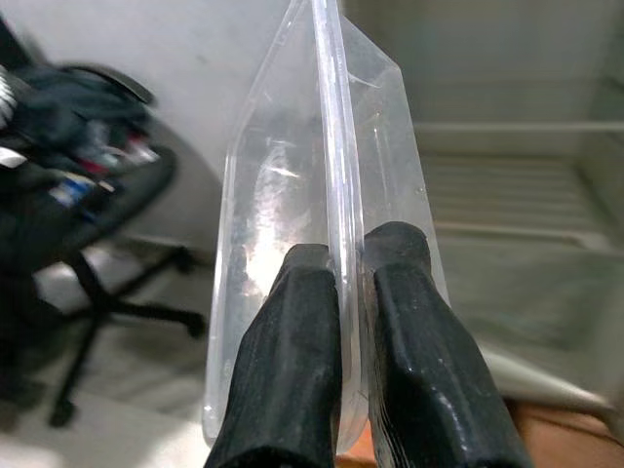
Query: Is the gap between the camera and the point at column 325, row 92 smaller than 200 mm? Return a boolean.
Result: True
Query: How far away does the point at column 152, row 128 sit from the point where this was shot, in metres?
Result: 1.092
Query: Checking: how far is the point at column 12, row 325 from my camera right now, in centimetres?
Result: 78.5
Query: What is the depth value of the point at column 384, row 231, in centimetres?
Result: 9.0
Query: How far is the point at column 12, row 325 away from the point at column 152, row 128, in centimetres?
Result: 58.8
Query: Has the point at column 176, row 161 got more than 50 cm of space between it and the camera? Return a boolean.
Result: True
